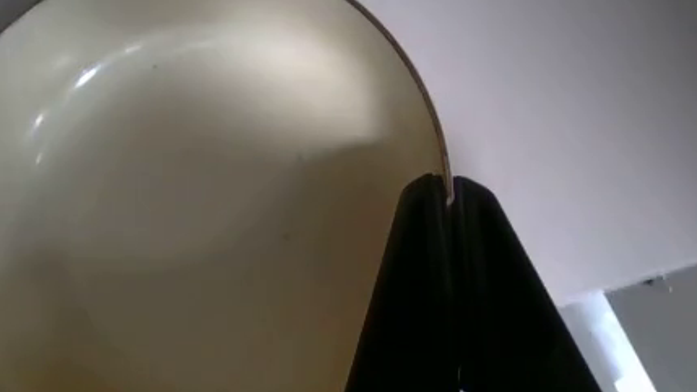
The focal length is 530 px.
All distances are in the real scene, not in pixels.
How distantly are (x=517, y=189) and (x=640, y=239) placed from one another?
0.149 feet

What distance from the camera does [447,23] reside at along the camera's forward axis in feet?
0.620

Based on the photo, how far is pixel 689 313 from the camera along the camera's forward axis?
321 mm

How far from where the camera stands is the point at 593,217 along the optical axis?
0.177m

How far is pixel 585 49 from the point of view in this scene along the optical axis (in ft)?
0.592

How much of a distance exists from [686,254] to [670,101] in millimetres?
53

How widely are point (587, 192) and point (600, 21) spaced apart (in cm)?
6.1

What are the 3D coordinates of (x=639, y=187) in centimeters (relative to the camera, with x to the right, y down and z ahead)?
(10.0, -0.3, 17.3)

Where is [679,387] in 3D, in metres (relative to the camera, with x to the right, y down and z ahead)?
(0.266, 0.154, 0.395)

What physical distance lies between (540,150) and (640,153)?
34 millimetres

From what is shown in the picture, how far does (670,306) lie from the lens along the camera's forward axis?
0.345 m

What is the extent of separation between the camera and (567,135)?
0.180m

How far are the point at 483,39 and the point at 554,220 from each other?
0.069 m

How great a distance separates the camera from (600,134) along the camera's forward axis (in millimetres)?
177

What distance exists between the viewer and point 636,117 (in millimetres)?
175

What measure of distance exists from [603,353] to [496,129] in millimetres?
478

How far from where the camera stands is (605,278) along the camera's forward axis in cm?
17.4

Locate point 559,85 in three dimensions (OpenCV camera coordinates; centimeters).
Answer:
(7.4, -3.9, 18.1)
